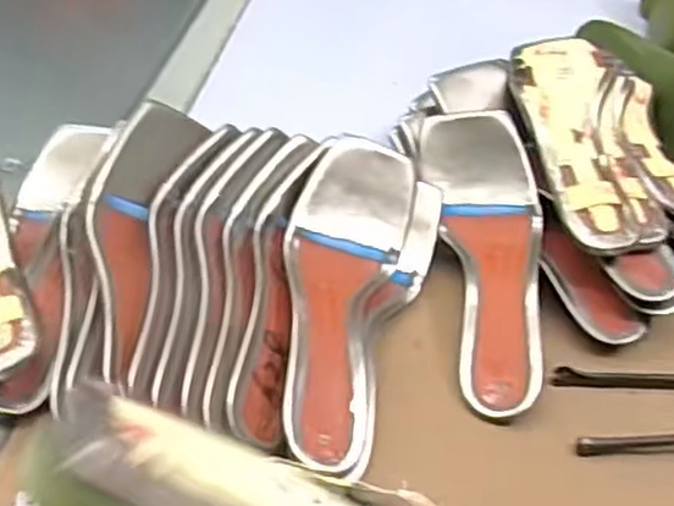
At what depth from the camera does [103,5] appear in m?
1.206

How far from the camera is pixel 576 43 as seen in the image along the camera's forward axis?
0.610 m

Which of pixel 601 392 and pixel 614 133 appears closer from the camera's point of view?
pixel 601 392

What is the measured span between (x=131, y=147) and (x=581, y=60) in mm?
331

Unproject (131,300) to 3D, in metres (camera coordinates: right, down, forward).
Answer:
(-0.116, 0.026, 0.449)

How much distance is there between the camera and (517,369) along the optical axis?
47.0cm

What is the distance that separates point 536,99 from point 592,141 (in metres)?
0.050

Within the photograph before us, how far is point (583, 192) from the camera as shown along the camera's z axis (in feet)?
1.709

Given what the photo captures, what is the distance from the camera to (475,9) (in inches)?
34.69

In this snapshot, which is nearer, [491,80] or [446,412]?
[446,412]

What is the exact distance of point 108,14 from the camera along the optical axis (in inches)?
47.60

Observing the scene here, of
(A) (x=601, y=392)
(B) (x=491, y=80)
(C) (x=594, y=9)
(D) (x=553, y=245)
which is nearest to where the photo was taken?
(A) (x=601, y=392)

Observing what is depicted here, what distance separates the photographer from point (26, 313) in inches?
17.62

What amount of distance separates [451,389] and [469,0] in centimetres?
55.7

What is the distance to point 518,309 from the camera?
0.493 metres

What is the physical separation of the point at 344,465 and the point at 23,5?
115.2 centimetres

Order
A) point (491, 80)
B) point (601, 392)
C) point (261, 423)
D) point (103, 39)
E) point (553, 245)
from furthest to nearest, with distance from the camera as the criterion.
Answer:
point (103, 39) → point (491, 80) → point (553, 245) → point (601, 392) → point (261, 423)

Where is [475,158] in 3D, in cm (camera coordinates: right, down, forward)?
(9.9, -6.7, 56.5)

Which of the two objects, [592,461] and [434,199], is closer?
[592,461]

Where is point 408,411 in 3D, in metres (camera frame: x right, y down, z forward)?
(0.041, 0.092, 0.461)

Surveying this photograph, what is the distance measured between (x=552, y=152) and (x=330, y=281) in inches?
7.17

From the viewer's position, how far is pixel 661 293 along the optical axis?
495mm

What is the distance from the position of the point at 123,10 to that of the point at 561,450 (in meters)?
0.998
